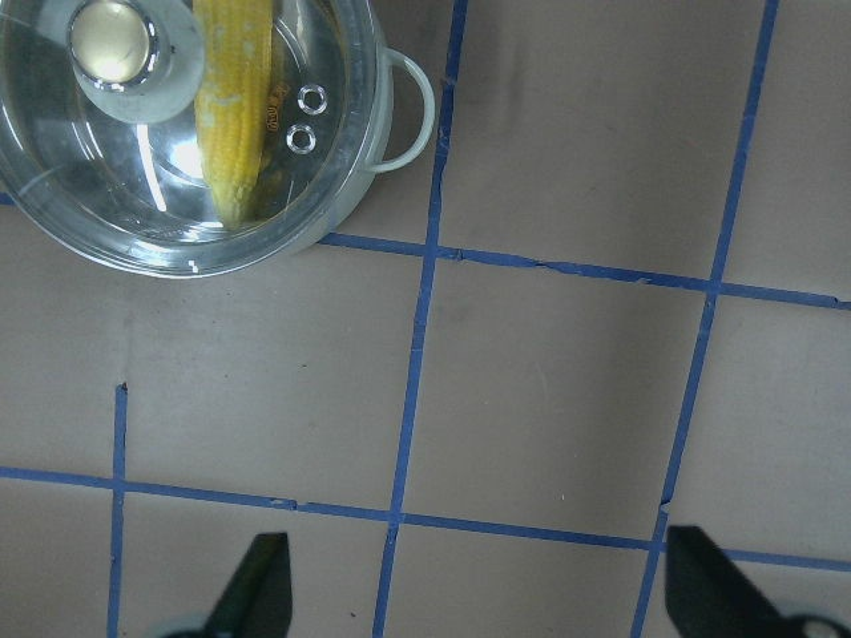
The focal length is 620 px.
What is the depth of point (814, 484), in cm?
54.2
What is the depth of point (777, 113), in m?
0.481
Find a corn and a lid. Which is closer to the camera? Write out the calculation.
Corn: at (232, 99), depth ≈ 38.5 cm
Lid: at (176, 85), depth ≈ 31.8 cm
Depths: 31.8 < 38.5
Answer: lid
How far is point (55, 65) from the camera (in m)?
0.388
